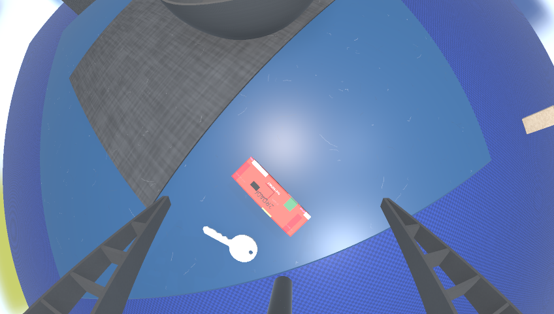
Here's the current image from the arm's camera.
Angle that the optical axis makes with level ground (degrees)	80
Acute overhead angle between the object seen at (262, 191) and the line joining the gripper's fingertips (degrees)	45
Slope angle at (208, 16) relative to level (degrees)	83
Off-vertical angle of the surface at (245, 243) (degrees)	90
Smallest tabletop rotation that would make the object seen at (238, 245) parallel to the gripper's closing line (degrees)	32
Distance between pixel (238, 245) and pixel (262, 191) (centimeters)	6
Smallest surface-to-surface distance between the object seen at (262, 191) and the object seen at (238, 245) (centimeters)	3
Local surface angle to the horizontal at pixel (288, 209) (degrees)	0
